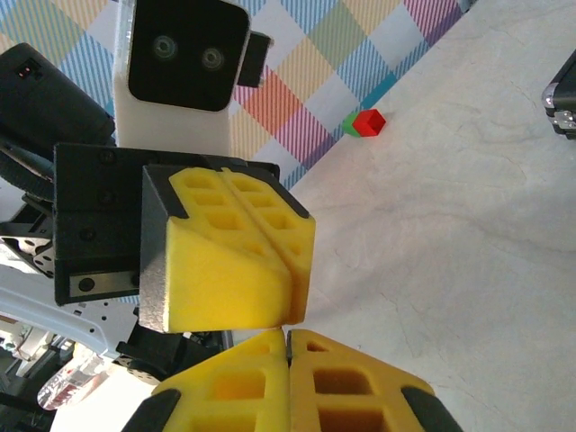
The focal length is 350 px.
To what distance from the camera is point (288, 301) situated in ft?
0.30

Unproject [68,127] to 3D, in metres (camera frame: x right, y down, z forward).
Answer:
(-0.113, -0.047, 0.184)

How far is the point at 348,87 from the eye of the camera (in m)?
0.71

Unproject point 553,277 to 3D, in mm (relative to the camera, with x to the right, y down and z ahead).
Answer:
(221, 49, 287)

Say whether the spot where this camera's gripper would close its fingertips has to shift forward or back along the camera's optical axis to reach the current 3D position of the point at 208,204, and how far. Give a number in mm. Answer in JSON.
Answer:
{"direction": "forward", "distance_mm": 19}

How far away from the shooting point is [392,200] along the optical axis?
474 millimetres

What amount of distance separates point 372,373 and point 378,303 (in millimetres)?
343

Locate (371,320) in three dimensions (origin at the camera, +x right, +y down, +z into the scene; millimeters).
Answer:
(96, 113, 386)

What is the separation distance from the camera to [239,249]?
0.09m

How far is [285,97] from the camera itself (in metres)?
0.69

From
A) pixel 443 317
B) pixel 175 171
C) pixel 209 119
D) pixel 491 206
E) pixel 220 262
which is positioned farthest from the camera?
pixel 491 206

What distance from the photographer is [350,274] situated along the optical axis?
0.45 metres

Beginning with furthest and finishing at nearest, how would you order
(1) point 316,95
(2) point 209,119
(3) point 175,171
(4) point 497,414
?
(1) point 316,95 > (4) point 497,414 > (2) point 209,119 > (3) point 175,171

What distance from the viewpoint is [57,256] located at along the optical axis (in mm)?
130

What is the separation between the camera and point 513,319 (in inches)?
11.40

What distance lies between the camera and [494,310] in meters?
0.30

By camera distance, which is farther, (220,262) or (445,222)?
(445,222)

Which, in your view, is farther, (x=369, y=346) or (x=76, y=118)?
(x=369, y=346)

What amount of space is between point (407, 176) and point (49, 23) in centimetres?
59.4

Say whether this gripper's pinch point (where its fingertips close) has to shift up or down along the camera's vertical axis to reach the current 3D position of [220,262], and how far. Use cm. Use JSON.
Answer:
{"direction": "up", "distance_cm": 2.3}

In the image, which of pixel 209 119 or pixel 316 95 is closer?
pixel 209 119

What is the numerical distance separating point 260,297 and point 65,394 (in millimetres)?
930

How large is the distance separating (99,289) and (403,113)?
544 millimetres

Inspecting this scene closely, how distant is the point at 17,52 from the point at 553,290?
0.39 metres

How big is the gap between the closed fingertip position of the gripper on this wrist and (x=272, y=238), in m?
0.03

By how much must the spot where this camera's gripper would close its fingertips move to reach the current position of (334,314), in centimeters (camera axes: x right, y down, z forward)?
(6.0, 8.3, 33.6)

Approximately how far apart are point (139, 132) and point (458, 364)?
305mm
